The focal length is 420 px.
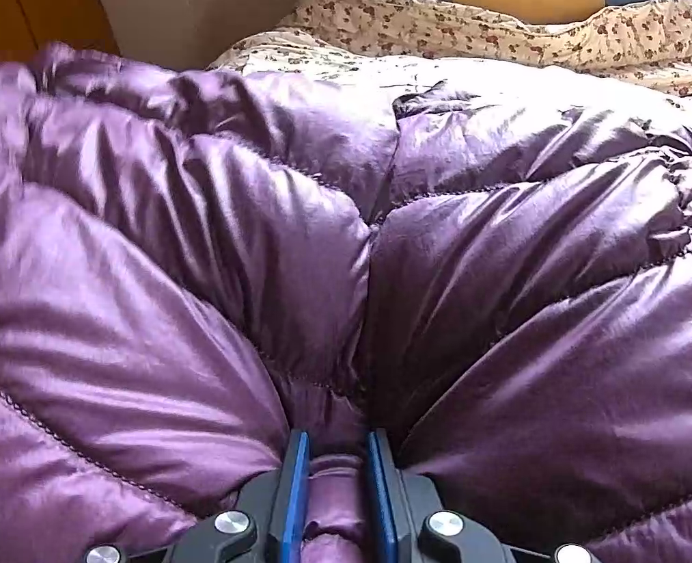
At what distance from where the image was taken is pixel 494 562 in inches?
2.19

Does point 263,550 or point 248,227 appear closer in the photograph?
point 263,550

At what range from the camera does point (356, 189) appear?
5.31 inches

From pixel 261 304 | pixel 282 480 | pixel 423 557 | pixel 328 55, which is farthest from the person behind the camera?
pixel 328 55

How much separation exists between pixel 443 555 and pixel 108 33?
1.826 metres

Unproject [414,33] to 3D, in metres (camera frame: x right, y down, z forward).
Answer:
(0.165, -0.604, 0.873)

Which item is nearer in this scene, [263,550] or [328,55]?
[263,550]

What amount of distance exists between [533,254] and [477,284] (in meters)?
0.018

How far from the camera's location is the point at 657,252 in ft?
0.298

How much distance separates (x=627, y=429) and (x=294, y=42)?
959mm

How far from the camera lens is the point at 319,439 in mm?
116

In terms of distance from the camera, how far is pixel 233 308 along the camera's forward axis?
11.8 centimetres

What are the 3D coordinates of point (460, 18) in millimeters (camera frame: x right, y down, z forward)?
(262, -623, 811)

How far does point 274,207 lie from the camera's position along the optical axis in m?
0.124

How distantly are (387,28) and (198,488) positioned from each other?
1.056 metres

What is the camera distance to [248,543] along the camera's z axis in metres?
0.064

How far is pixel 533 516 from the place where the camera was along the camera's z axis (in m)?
0.078

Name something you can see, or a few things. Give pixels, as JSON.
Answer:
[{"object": "floral bed", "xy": [513, 71]}]
